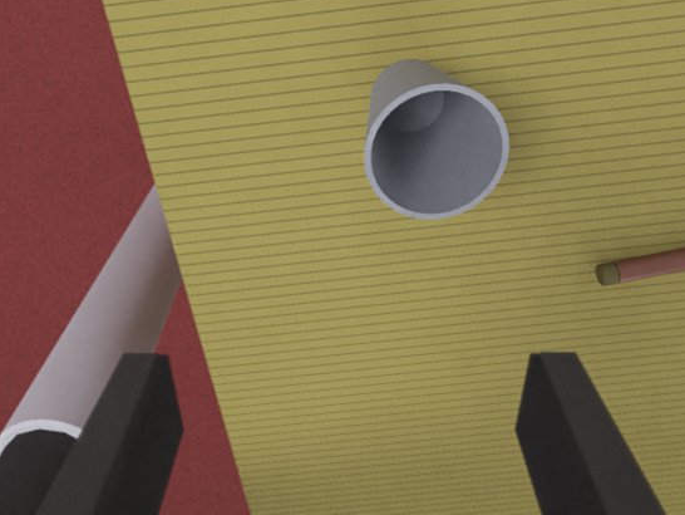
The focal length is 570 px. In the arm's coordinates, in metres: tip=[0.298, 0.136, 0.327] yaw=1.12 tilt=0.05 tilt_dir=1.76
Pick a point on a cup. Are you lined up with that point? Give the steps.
Cup: at (432, 142)
Going straight down, the gripper lands at: (330, 70)
Gap right in the picture ≈ 0.059 m
Gap up in the picture ≈ -0.038 m
Picture right, in the arm's axes = (cos(yaw), sin(yaw)) = (cos(1.12), sin(1.12)) = (0.436, 0.900)
Picture up, in the arm's axes = (-sin(yaw), cos(yaw)) = (-0.900, 0.436)
Move = gap right × picture right + gap up × picture up = 0.059 × (0.436, 0.900) + (-0.038) × (-0.900, 0.436) = (0.060, 0.037) m
New position = tip + move = (0.298, 0.136) + (0.060, 0.037) = (0.358, 0.173) m
Length of the move = √(0.060² + 0.037²) = 0.070 m
Lined up (within 0.02 m)? 0.070 ≥ 0.02, so no
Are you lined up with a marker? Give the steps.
Marker: at (669, 261)
Going straight down, the gripper lands at: (330, 70)
Gap right in the picture ≈ 0.233 m
Gap up in the picture ≈ -0.134 m
Picture right, in the arm's axes = (cos(yaw), sin(yaw)) = (cos(1.12), sin(1.12)) = (0.436, 0.900)
Picture up, in the arm's axes = (-sin(yaw), cos(yaw)) = (-0.900, 0.436)
Move = gap right × picture right + gap up × picture up = 0.233 × (0.436, 0.900) + (-0.134) × (-0.900, 0.436) = (0.222, 0.151) m
New position = tip + move = (0.298, 0.136) + (0.222, 0.151) = (0.520, 0.287) m
Length of the move = √(0.222² + 0.151²) = 0.268 m
Lined up (within 0.02 m)? 0.268 ≥ 0.02, so no
